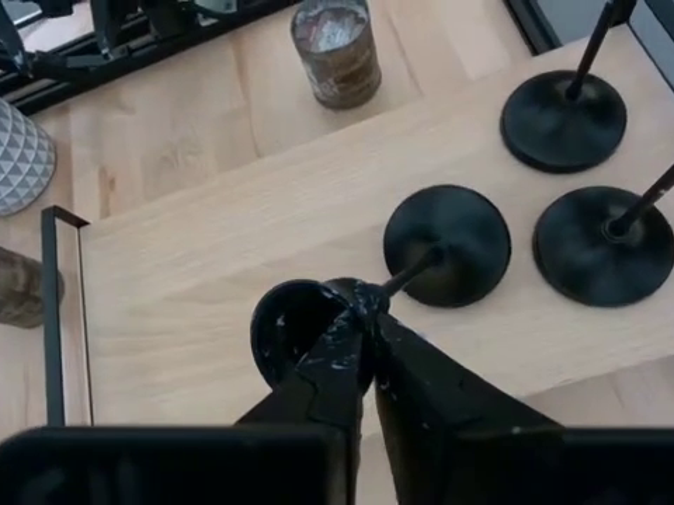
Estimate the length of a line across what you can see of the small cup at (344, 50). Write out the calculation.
True size ≈ 7.0 cm
Edges: (302, 59), (373, 45)
Size in pixels = sqrt((373 - 302)^2 + (59 - 45)^2) = 72 px
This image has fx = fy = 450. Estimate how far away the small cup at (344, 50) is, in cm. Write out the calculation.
Depth = focal length * true size / size in pixels = 450 * 7.0 / 72 = 43.8 cm
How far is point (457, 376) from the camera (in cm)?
7.2
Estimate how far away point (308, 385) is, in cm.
6.9
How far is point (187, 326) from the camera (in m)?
0.296
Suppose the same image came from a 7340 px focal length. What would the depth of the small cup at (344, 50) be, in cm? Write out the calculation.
Depth = focal length * true size / size in pixels = 7340 * 7.0 / 72 = 713.6 cm
